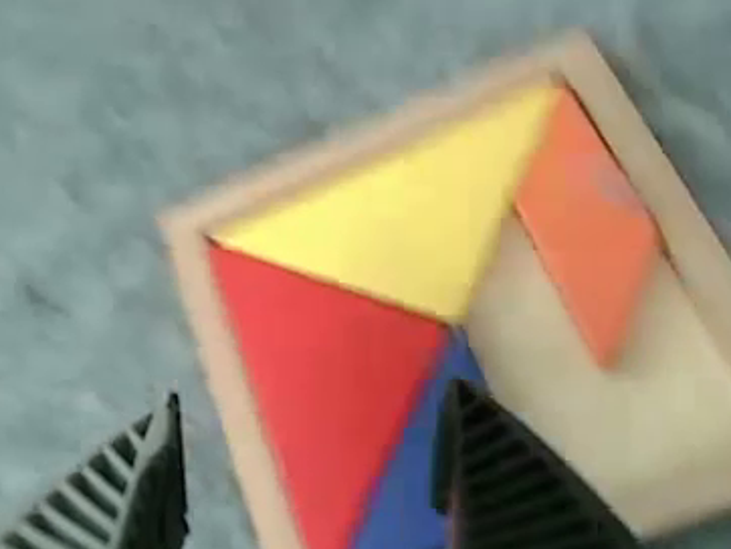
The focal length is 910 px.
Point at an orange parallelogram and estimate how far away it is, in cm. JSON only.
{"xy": [586, 227], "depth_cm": 21.4}
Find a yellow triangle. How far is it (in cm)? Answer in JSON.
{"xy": [406, 214], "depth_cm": 22.8}
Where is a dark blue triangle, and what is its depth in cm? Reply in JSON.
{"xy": [406, 499], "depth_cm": 20.3}
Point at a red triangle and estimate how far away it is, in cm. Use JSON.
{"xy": [326, 372], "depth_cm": 21.6}
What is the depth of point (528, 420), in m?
0.208
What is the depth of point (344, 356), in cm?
21.7
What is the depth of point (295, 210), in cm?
23.8
